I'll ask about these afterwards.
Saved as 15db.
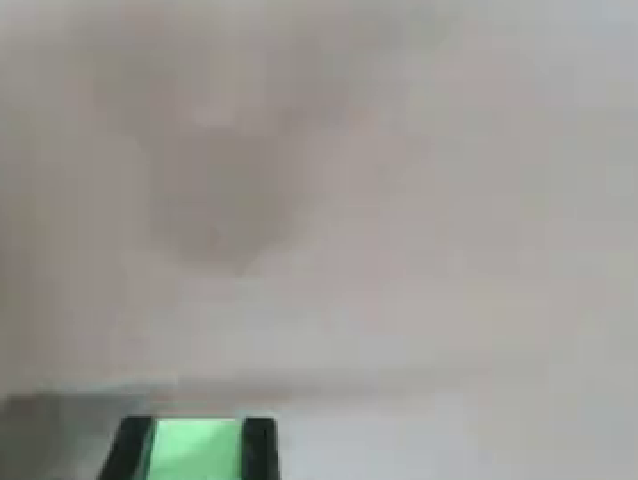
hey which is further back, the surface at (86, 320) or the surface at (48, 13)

surface at (86, 320)

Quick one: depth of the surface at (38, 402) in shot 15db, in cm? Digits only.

19.1

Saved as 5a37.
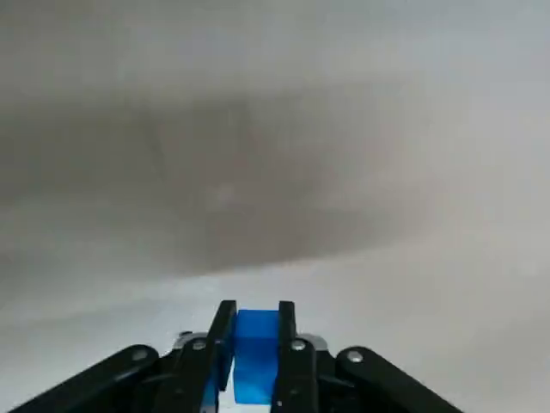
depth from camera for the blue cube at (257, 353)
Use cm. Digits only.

13.1

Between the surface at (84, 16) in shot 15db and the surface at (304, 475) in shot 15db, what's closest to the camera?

surface at (84, 16) in shot 15db

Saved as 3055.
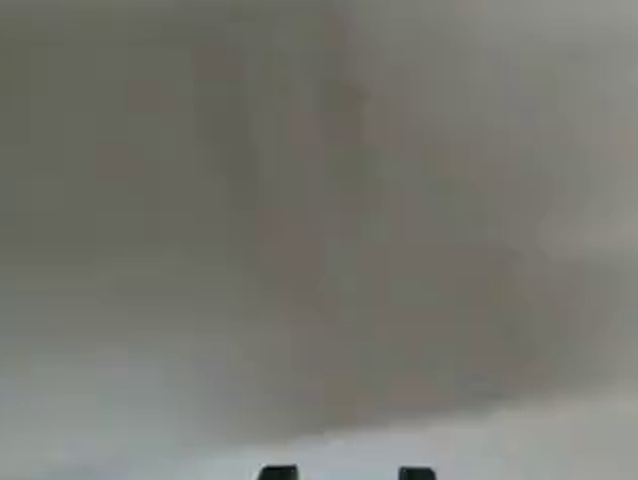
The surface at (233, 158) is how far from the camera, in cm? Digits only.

19.5

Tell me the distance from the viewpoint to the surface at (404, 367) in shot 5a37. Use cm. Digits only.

26.0

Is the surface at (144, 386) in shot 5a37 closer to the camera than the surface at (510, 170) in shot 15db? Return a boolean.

true

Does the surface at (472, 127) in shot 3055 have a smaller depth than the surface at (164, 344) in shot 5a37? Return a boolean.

true

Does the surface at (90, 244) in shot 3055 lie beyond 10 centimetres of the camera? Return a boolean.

true

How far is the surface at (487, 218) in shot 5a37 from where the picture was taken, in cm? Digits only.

22.2

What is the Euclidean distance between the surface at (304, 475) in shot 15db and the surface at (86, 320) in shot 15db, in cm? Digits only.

8.0

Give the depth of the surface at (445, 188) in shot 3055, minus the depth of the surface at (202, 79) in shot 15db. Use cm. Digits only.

3.5

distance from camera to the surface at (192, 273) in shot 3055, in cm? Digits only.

20.5

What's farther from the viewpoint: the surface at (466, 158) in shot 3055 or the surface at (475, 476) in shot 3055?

surface at (475, 476) in shot 3055

